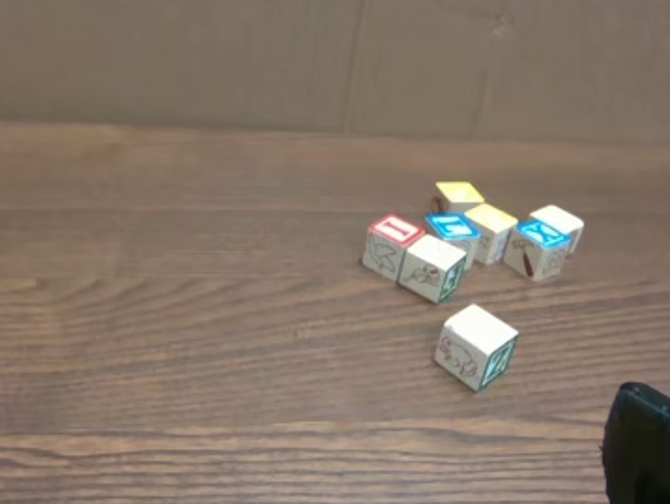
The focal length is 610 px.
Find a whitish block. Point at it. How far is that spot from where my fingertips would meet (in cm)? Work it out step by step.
Where the fingertips would meet: at (270, 415), depth ≈ 9.5 cm
Whitish block: at (476, 345), depth ≈ 32.7 cm
Forward = object depth − fingertip depth = 32.7 − 9.5 = 23.2 cm
Right of the fingertips ≈ 10.8 cm
Down from the fingertips ≈ 4.5 cm
Distance = √(forward² + right² + down²) = √(23.2² + 10.8² + 4.5²) = 26.0 cm
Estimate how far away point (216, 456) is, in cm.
28.5
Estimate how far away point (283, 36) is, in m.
0.587
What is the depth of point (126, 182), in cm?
50.7
